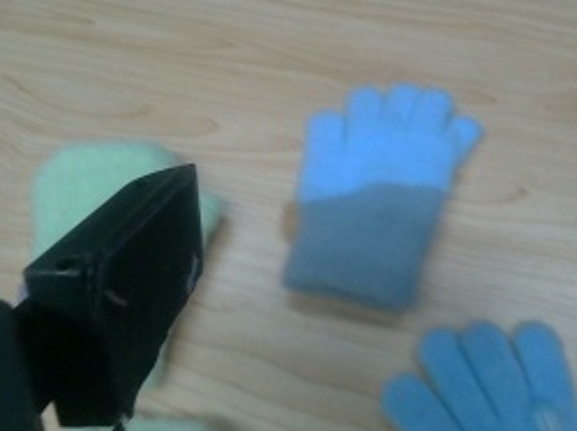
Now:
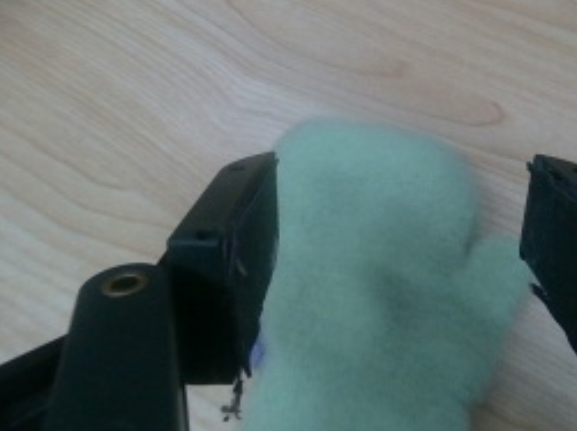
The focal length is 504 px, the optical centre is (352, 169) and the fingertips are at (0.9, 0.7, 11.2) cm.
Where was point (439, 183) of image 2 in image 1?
[147, 165]
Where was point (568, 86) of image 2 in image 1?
[260, 100]
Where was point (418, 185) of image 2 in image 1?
[133, 169]
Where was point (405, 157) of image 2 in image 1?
[123, 154]
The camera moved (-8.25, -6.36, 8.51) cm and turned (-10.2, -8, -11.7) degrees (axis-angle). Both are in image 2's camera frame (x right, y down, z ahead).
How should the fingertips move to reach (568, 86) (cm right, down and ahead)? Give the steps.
In image 1: (260, 100)
Lens distortion: small
Without the rotation = (260, 100) rotated by (10.2, 8, 11.7) degrees = (354, -3)
Disparity in x = 354 − 568 = -214 px
Pixels from centre = 354 − 352 = 2 px
Depth = (focal length × move right − pixels from centre × move ahead) / disparity = (504 × (-8.25) − 2 × 8.51) / (-214) = (-4158 − 17.02) / (-214) = -4175.02 / (-214) = 19.5 cm
Right of the camera = (x − centre x) × depth / focal length = (568 − 352) × 19.5 / 504 = 8.4 cm
Down from the camera = (y − centre y) × depth / focal length = (86 − 169) × 19.5 / 504 = -3.2 cm
Offset = (right, down, depth) − fingertips = (8.4, -3.2, 19.5) − (0.9, 0.7, 11.2) = (7.5, -3.9, 8.3) cm
Between the fingers? no
